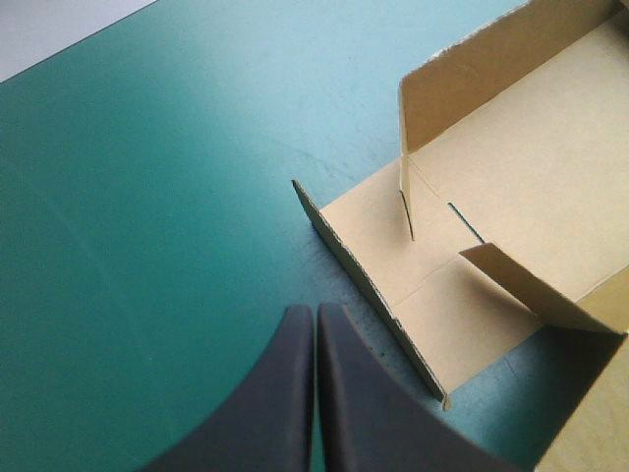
1. In terms of distance to the camera, which is greater: the spot at [145, 216] or the spot at [29, 42]?
[a] the spot at [29, 42]
[b] the spot at [145, 216]
a
2. Estimate depth: the spot at [32, 26].
[a] 1189 mm
[b] 552 mm
b
3. Which of the spot at [324, 137] and the spot at [462, 312] is at the front, depth-wise?
[a] the spot at [462, 312]
[b] the spot at [324, 137]
a
4. Is the spot at [176, 278] out past 300 mm from the camera?
[a] No
[b] Yes
b
